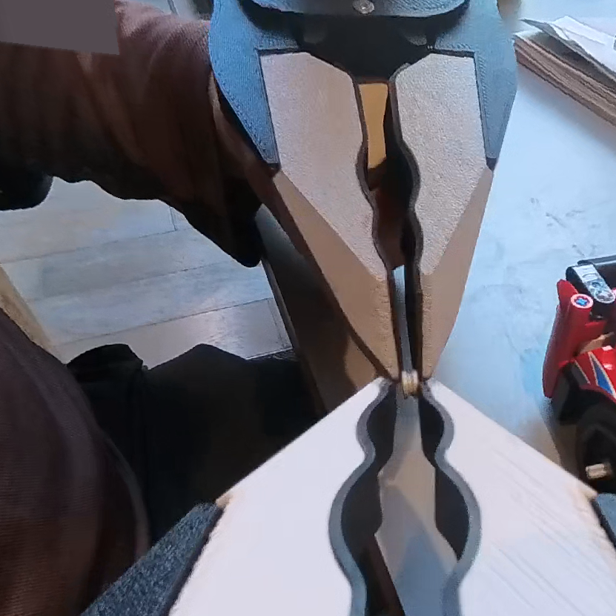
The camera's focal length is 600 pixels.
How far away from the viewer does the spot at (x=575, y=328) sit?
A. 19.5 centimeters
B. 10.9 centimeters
A

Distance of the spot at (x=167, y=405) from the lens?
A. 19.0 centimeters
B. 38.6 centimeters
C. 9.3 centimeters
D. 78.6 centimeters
B

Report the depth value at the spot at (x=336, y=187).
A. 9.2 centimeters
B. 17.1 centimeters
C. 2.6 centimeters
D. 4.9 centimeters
B

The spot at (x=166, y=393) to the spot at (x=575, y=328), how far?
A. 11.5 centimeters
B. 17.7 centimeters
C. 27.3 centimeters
C

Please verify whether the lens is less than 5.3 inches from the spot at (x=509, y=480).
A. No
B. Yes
B

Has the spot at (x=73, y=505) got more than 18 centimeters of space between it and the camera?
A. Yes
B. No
A

